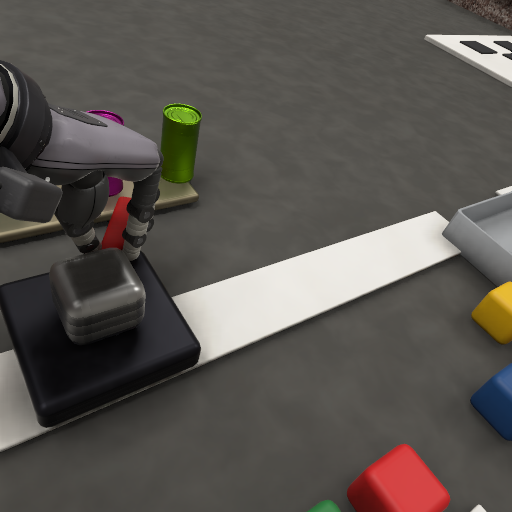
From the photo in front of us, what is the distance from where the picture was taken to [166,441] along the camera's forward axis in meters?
0.349

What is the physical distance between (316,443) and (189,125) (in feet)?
1.180

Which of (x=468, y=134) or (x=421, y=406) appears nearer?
(x=421, y=406)

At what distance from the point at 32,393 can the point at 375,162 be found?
0.626 metres

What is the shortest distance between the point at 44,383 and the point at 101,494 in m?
0.088

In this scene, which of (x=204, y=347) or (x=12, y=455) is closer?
(x=12, y=455)

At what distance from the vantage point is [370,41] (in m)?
1.275

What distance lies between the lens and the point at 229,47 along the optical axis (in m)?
0.998

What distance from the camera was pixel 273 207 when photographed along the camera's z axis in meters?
0.600

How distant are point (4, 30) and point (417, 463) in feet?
3.097

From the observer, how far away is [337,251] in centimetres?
54.7

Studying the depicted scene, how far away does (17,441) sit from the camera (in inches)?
12.48

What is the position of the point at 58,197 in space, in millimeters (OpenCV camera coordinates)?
(-89, -26, 201)

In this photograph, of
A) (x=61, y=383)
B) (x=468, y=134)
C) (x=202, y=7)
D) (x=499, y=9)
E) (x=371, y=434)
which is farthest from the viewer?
(x=499, y=9)

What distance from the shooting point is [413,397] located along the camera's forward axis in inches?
16.86

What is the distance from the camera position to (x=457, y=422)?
0.419 m

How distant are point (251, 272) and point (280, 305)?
0.052 m

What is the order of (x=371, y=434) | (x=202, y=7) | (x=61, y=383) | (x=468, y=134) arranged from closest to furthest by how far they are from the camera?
(x=61, y=383), (x=371, y=434), (x=468, y=134), (x=202, y=7)

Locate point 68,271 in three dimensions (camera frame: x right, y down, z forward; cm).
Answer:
(-13.8, 1.1, 32.7)

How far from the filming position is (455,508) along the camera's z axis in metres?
0.360

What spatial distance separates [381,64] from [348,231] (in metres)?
0.742

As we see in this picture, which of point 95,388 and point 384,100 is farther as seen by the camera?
point 384,100

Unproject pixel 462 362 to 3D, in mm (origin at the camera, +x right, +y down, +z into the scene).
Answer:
(220, 114, 474)
